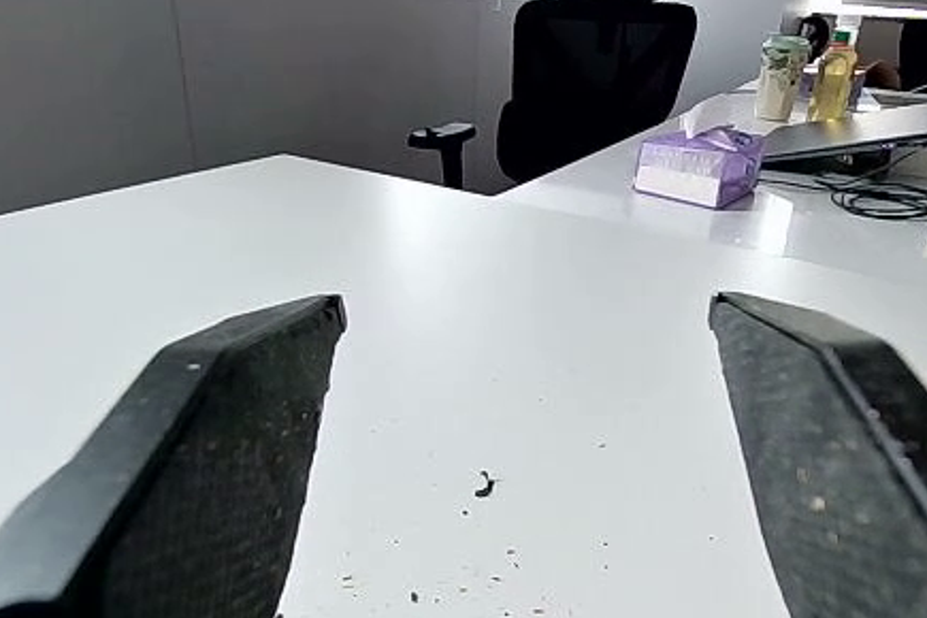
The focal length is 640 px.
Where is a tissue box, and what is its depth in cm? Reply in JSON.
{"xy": [708, 169], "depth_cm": 63.6}
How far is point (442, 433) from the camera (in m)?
0.284
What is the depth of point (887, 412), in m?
0.061
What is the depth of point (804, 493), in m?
0.070
